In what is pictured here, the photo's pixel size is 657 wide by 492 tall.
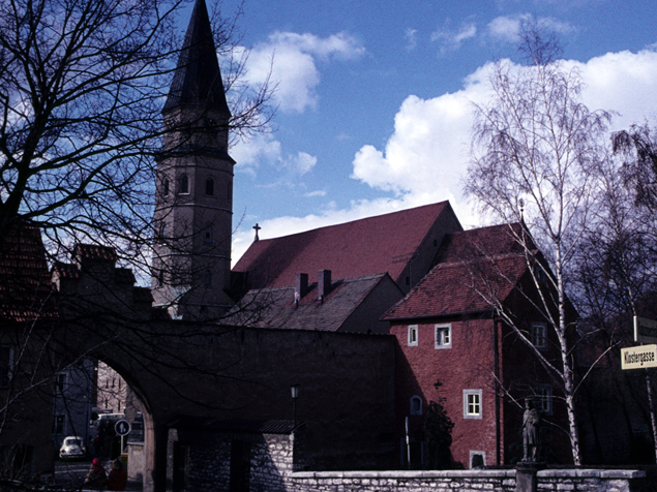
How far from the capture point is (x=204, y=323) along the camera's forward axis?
9.64 m

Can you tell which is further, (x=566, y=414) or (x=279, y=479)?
(x=566, y=414)

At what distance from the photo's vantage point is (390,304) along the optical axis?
3473cm

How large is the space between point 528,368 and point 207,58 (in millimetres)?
20551

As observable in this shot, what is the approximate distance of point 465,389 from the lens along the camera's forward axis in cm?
2788

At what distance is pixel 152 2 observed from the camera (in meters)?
10.2

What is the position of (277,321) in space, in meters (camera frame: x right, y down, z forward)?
(-2.56, 3.86, 37.32)

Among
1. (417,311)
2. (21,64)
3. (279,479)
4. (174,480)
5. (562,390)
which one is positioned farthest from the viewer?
(417,311)

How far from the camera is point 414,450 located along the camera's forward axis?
30.2 metres

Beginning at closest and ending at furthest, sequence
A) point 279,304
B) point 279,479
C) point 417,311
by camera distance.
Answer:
point 279,479, point 417,311, point 279,304

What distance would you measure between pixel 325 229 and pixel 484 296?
2646 centimetres

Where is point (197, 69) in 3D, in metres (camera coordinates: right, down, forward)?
(-2.01, -2.70, 11.35)

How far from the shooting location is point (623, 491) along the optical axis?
10.8 meters

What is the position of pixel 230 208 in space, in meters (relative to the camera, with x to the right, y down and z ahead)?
(-6.57, -2.52, 49.47)

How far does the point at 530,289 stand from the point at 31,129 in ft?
71.2

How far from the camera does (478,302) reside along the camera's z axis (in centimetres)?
2736

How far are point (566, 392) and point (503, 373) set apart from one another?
873cm

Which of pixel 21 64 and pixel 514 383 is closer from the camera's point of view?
pixel 21 64

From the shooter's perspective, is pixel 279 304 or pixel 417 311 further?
pixel 279 304

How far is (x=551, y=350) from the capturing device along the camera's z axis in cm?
2781

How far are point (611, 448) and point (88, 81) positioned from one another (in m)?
27.7

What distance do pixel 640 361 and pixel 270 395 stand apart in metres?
19.9

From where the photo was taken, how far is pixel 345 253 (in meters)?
43.5
